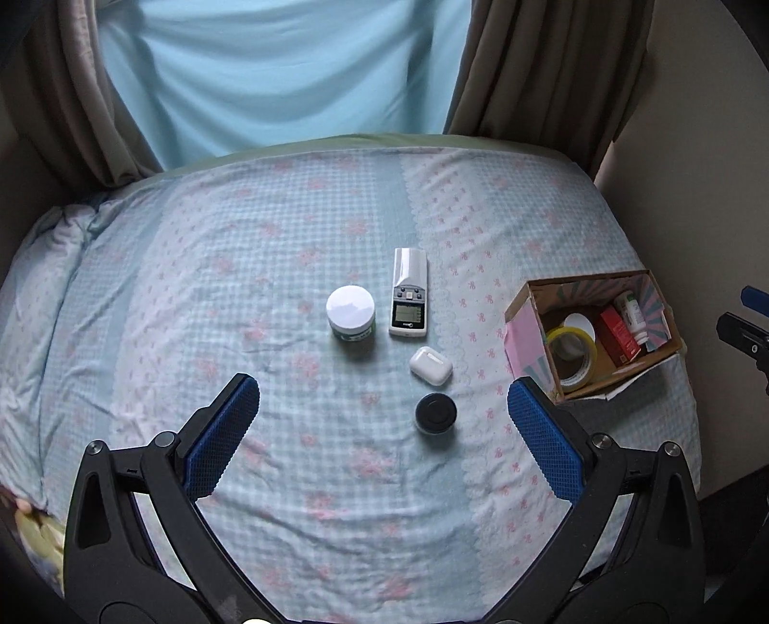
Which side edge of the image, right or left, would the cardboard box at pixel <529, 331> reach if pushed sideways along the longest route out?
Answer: Left
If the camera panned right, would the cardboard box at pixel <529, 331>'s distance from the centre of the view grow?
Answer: No
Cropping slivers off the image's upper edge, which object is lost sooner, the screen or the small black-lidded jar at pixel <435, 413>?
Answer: The screen
